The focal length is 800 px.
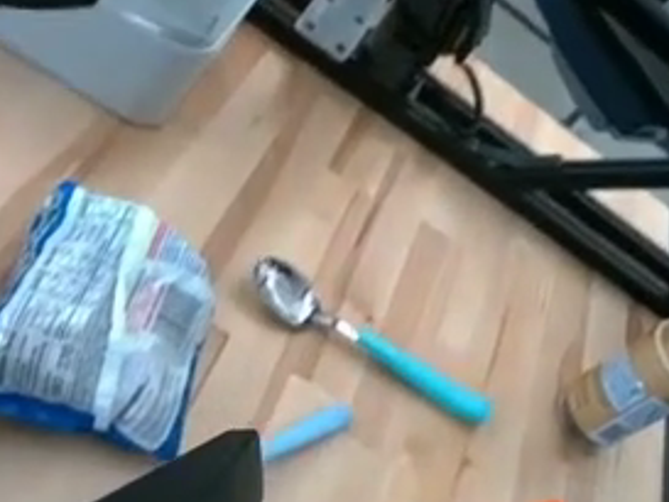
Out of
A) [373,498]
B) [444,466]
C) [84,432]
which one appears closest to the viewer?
[84,432]

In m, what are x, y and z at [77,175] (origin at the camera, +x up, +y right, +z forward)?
(0.045, -0.155, 0.515)

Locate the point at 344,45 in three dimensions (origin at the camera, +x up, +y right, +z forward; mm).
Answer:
(171, 11, 688)

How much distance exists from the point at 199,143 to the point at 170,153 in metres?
0.03

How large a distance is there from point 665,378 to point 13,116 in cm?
45.4

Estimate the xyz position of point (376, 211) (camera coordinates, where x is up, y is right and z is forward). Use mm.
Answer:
(30, 34, 630)

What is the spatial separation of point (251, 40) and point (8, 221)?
0.28 meters

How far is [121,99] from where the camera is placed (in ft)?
1.78

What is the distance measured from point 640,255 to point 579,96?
1191mm

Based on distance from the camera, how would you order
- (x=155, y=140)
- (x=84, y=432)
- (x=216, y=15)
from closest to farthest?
(x=84, y=432)
(x=155, y=140)
(x=216, y=15)

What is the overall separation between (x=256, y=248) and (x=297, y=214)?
0.168 feet

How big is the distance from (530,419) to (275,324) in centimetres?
21.0

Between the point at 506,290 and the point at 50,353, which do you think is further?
the point at 506,290

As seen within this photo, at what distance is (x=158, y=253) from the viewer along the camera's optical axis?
0.43 m

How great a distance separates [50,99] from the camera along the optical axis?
53.9cm

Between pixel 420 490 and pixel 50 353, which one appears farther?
pixel 420 490

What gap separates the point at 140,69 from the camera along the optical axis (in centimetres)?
52.2

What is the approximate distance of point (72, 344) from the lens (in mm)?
395

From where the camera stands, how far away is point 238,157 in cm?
59.2

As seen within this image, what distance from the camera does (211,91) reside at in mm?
616

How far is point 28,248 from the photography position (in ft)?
1.42

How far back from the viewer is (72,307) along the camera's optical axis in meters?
0.40

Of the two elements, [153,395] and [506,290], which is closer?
[153,395]
